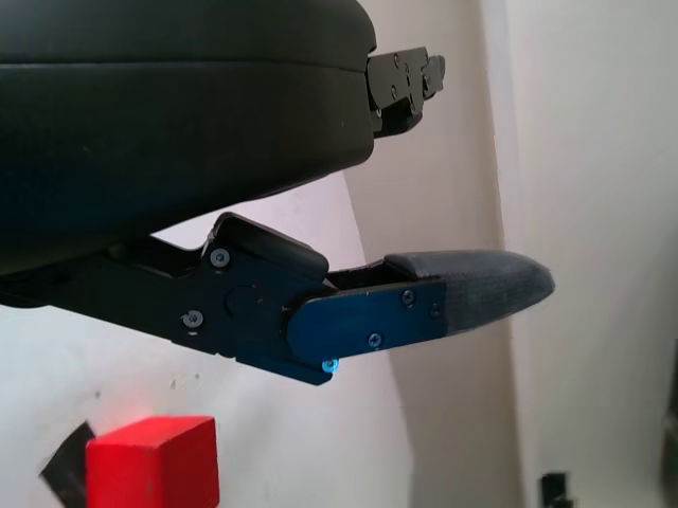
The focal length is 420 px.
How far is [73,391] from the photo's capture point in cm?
14.7

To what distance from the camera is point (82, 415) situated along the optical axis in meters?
0.148

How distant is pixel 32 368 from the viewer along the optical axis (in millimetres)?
138

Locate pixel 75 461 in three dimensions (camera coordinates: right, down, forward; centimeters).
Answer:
(-9.1, 7.3, 14.4)

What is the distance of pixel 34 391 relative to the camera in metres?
0.137

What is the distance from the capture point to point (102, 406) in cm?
15.5

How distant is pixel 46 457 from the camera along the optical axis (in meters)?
0.137

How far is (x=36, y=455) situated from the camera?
135mm

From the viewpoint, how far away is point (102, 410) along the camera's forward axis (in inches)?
6.08

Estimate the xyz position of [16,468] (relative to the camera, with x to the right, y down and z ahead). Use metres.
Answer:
(-0.101, 0.068, 0.130)

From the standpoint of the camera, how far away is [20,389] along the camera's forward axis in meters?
0.134
